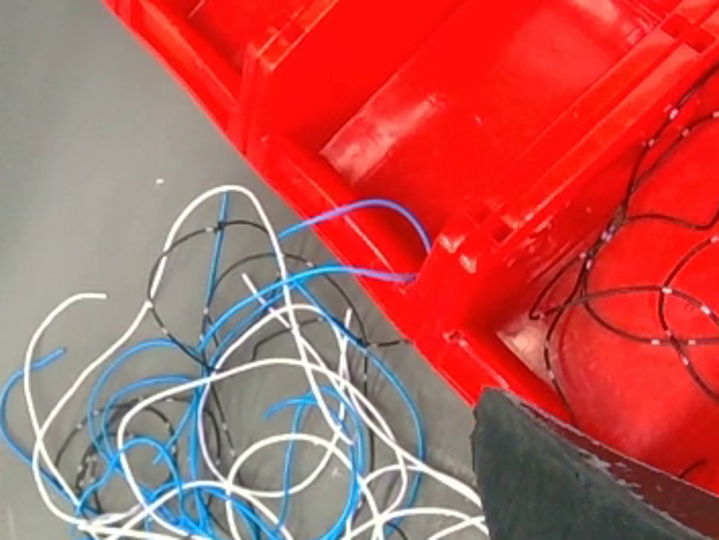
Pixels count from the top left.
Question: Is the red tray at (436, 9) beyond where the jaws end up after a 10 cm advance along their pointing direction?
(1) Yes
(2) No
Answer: (1) Yes

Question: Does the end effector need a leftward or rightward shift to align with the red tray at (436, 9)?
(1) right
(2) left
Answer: (1) right

